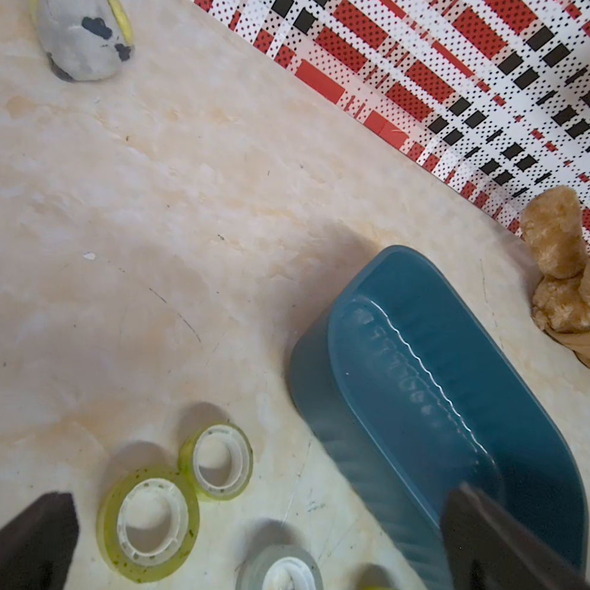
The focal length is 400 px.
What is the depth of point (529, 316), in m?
0.536
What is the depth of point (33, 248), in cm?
23.5
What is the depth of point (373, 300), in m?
0.365
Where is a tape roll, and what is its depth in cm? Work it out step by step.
Location: (143, 563)
Edge pixels: (107, 495), (190, 550)
Span in pixels = sqrt((190 - 107)^2 + (550 - 495)^2) = 100 px
Physical span: about 4.9 cm
Distance from the camera = focal length * physical span / span in pixels = 400 * 4.9 / 100 = 19.6 cm
